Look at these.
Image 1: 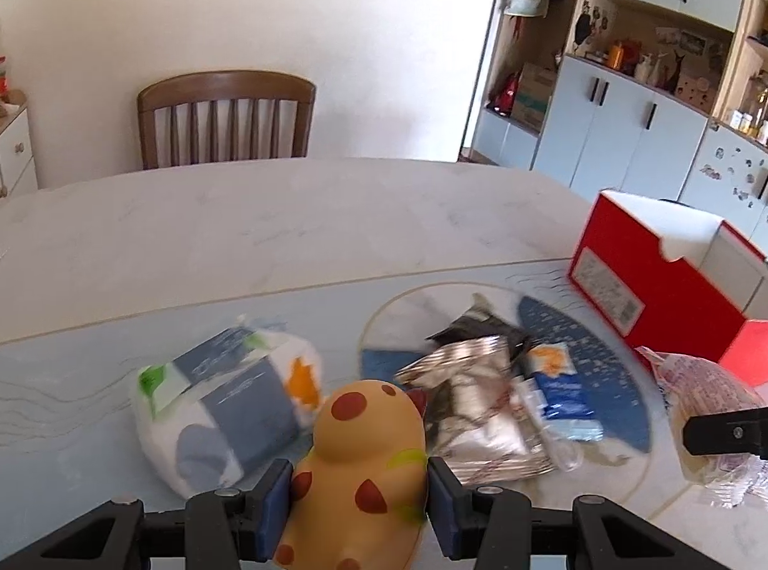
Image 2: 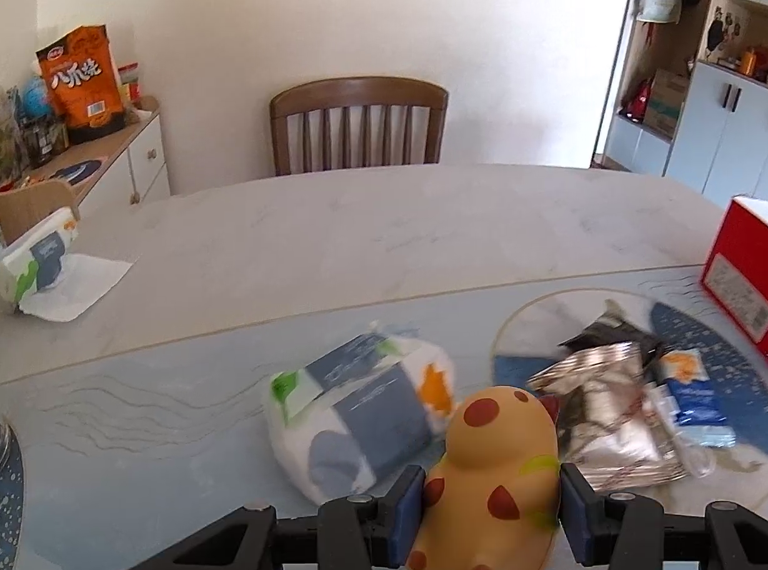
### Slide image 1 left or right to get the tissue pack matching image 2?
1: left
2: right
2

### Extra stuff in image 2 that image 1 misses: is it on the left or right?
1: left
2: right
1

